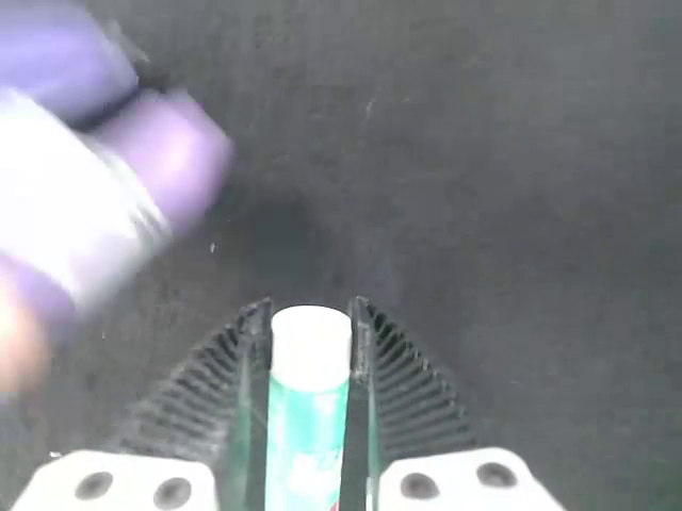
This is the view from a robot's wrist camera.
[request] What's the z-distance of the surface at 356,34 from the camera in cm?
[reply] 17.1 cm
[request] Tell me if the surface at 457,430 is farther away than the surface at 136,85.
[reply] No
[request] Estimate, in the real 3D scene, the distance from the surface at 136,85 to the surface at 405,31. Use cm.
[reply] 10.1 cm
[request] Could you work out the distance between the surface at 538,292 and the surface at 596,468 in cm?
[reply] 7.5 cm
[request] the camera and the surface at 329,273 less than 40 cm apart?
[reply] Yes
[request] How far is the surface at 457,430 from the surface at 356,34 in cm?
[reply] 13.8 cm
